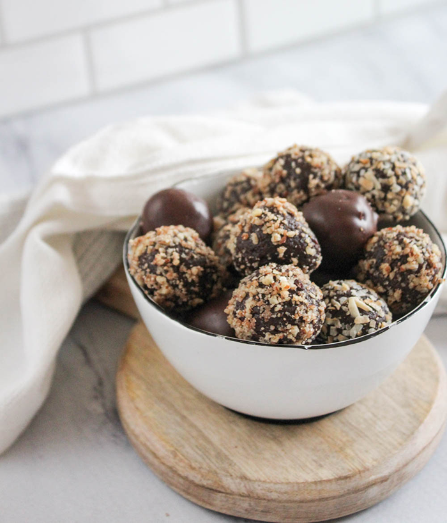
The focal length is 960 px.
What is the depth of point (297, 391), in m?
0.358
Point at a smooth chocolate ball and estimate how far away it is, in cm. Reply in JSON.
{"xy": [340, 227], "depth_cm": 37.8}
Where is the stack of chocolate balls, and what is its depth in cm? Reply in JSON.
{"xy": [291, 249], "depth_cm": 36.3}
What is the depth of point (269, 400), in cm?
36.5
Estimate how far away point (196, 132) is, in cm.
50.8
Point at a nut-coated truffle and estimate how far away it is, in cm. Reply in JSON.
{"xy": [277, 307], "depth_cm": 34.4}
